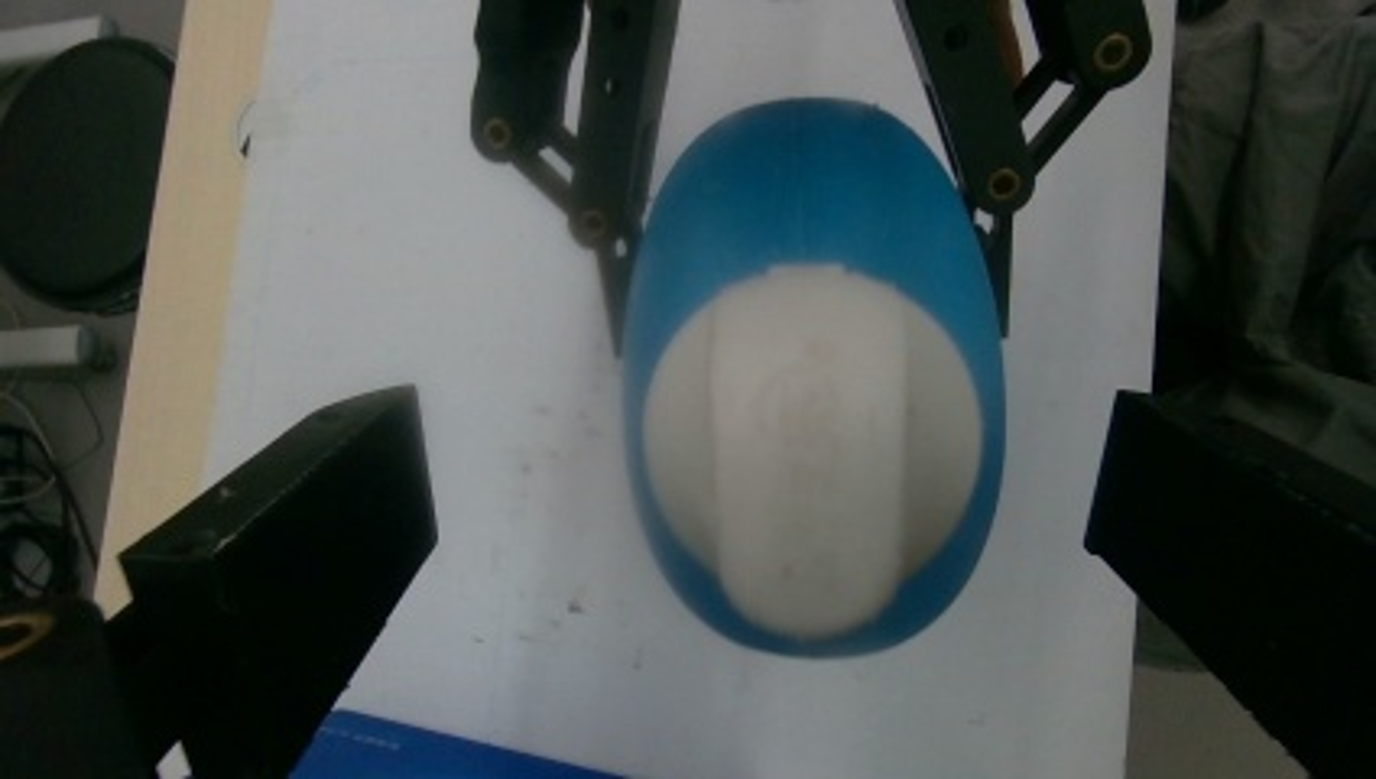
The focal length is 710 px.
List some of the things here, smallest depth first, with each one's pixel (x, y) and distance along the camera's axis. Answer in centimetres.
dark grey fabric: [1267, 319], 40.4 cm
black round object: [82, 141], 116.3 cm

